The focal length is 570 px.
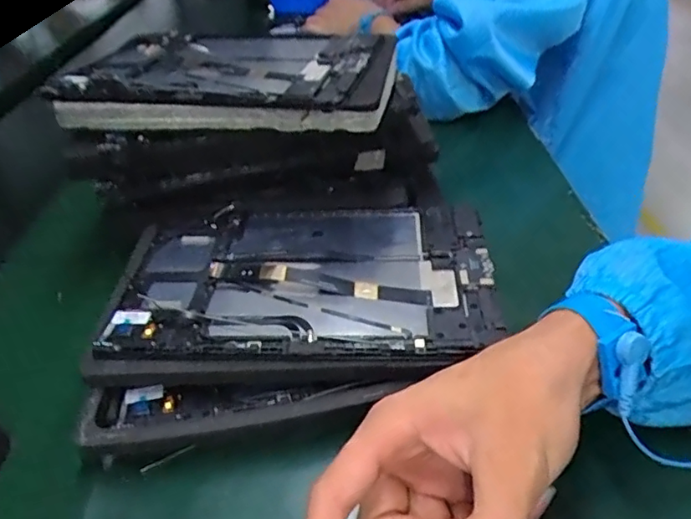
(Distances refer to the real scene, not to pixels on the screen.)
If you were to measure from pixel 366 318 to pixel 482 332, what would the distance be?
68mm

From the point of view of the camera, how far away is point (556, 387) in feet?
0.817

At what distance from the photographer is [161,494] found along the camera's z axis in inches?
12.03

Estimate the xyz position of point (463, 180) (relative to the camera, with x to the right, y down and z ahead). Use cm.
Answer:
(14.2, -9.6, 69.2)

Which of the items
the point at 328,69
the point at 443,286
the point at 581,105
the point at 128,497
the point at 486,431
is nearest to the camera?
the point at 486,431

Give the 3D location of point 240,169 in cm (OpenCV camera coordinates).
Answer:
(-7.9, -6.8, 43.3)

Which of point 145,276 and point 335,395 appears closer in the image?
point 335,395

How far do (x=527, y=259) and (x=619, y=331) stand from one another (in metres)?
0.488

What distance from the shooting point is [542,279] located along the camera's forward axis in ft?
2.462

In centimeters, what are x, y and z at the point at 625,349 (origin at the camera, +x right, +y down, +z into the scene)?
(12.8, 4.1, 26.2)

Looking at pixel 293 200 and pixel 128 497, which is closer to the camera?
pixel 128 497

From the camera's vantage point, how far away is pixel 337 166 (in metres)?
0.454

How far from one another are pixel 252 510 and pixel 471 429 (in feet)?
0.418

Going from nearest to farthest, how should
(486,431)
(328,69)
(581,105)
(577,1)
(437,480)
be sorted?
(486,431), (437,480), (328,69), (577,1), (581,105)

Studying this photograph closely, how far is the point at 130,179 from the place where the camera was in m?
0.417

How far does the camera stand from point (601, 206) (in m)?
0.859

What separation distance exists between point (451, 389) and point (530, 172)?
52.6 cm

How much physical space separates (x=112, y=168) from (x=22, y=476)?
0.207m

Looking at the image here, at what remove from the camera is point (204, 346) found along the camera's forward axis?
1.092 feet

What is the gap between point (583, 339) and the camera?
10.53 inches

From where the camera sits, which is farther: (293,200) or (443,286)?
(293,200)

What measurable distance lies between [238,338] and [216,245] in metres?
0.099

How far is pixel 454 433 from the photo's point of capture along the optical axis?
0.251m
